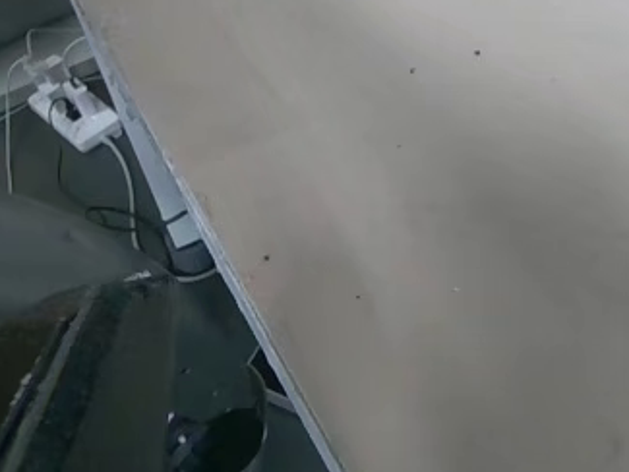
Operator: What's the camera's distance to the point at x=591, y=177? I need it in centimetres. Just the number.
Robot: 17.1
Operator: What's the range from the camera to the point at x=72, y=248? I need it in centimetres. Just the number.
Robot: 41.1
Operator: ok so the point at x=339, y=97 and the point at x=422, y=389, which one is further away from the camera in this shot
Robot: point at x=339, y=97
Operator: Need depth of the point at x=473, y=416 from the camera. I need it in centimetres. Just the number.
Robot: 13.4
